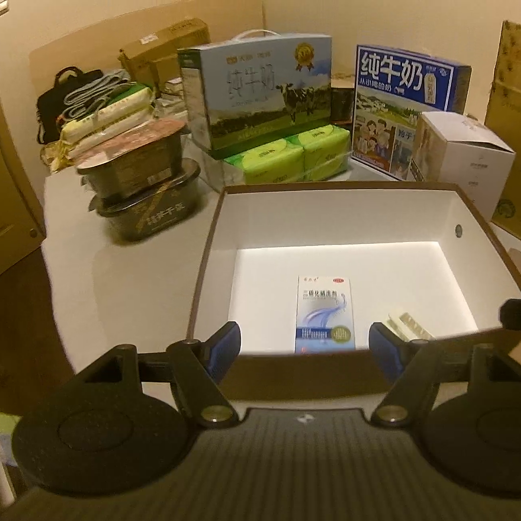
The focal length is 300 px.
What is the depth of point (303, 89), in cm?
51.8
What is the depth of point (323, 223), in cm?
44.1
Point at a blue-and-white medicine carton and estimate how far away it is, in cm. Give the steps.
Pixel: (325, 313)
Opposite edges: (296, 314), (352, 314)
Size in the image = 352 − 296 = 56 px
Real size ≈ 6.4 cm
Depth = focal length × real size / size in the image = 300 × 6.4 / 56 = 34.3 cm
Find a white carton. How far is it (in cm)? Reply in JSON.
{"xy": [470, 161], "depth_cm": 38.5}
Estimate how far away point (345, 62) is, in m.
1.277
